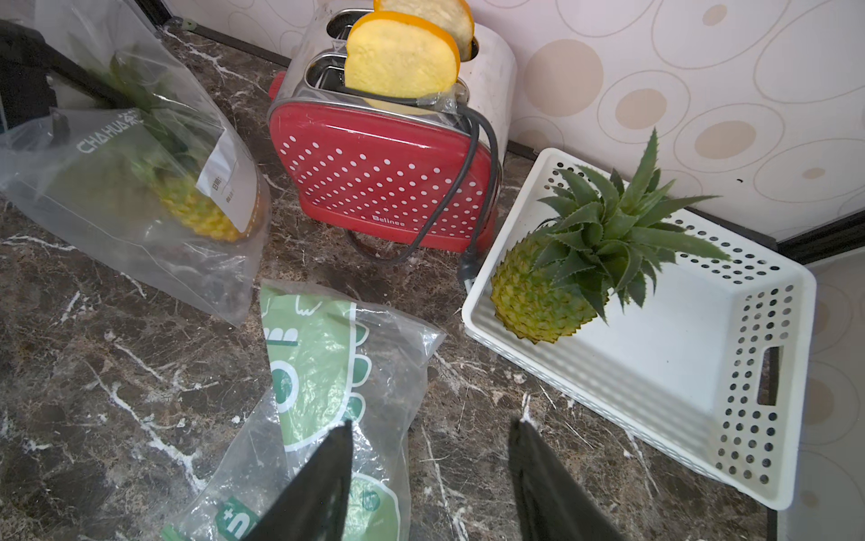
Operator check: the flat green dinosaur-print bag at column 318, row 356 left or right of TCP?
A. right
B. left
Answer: B
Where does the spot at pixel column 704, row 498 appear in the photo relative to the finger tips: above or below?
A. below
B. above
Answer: A
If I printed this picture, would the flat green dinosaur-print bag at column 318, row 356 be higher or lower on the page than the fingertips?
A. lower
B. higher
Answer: B
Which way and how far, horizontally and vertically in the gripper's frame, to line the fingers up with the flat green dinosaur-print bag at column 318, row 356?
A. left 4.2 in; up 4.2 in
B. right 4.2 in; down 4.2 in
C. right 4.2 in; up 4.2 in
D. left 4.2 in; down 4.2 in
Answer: D
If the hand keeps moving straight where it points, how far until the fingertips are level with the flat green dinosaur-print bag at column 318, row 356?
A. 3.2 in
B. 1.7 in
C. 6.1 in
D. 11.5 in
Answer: C
